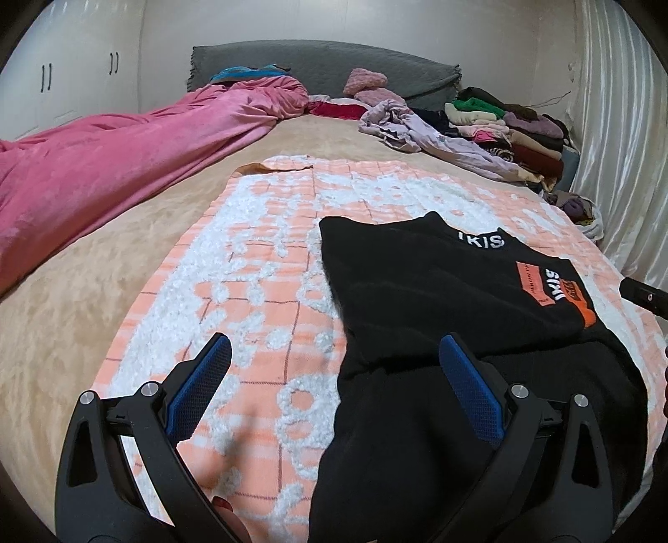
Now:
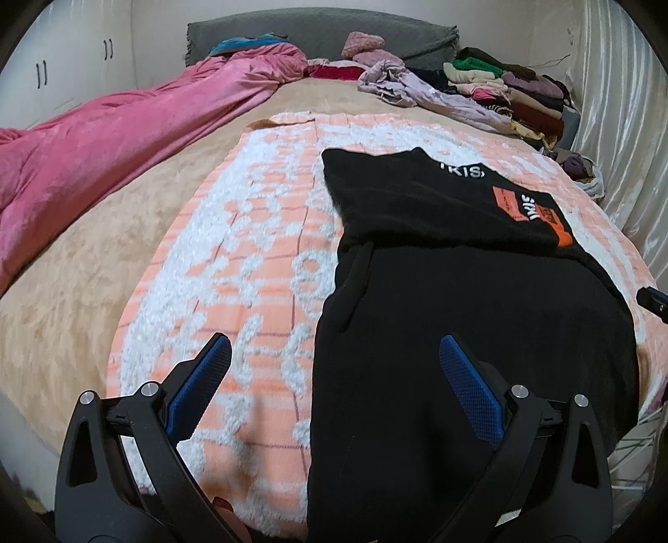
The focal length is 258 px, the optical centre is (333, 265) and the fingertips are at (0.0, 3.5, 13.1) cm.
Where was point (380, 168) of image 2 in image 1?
[392, 249]
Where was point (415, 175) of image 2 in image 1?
[434, 257]
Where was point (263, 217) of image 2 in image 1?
[240, 310]
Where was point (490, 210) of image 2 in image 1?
[515, 297]
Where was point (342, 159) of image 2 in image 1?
[345, 234]
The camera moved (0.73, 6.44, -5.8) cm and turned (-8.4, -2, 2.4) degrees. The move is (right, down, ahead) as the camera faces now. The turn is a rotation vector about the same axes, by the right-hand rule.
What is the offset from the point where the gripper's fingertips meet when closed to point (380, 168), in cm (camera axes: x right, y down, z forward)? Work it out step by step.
Match in image 1: (392, 249)
Lens distortion: too large to triangulate
Depth by eye ≈ 29.3 cm
Right of the camera ≈ 5.7 cm
Down from the camera ≈ -11.8 cm
Offset = (right, down, depth) - fingertips = (5.7, -11.8, 29.3) - (0.0, 3.5, 13.1) = (5.7, -15.3, 16.2) cm
Between the fingers? no
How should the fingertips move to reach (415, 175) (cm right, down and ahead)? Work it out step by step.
Match in image 1: (434, 257)
Lens distortion: too large to triangulate
Depth by eye ≈ 29.6 cm
Right of the camera ≈ 10.2 cm
Down from the camera ≈ -11.3 cm
Offset = (right, down, depth) - fingertips = (10.2, -11.3, 29.6) - (0.0, 3.5, 13.1) = (10.2, -14.8, 16.5) cm
Between the fingers? no
